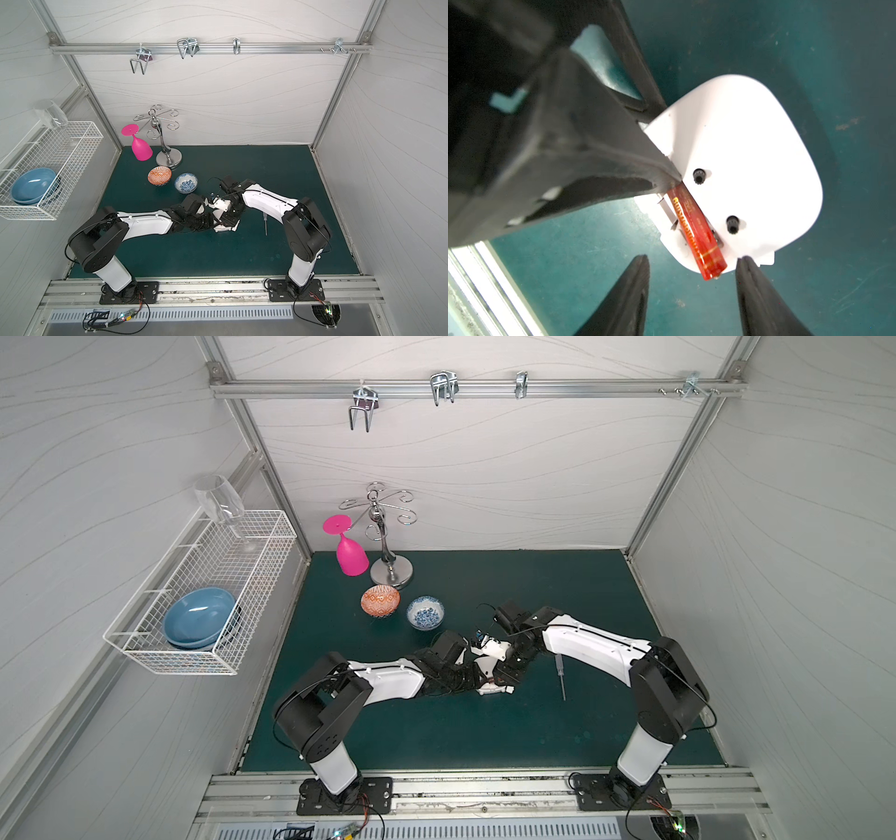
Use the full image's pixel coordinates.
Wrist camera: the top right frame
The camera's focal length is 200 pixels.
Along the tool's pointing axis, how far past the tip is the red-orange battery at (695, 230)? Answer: 0.7 inches
